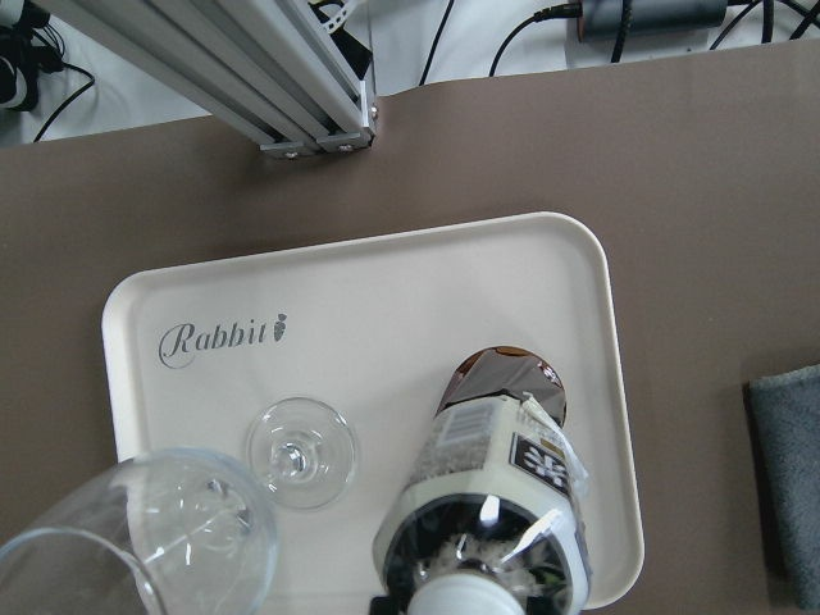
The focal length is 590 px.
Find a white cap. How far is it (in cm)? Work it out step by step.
Position in the image: (463, 592)
Edge pixels: (415, 593), (509, 593)
Apparent size = 509 - 415 = 94 px
Physical size ~ 2.4 cm
Distance = focal length * physical size / apparent size = 590 * 2.4 / 94 = 15.1 cm
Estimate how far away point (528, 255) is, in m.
0.34
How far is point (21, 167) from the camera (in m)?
0.39
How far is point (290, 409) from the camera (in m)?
0.36
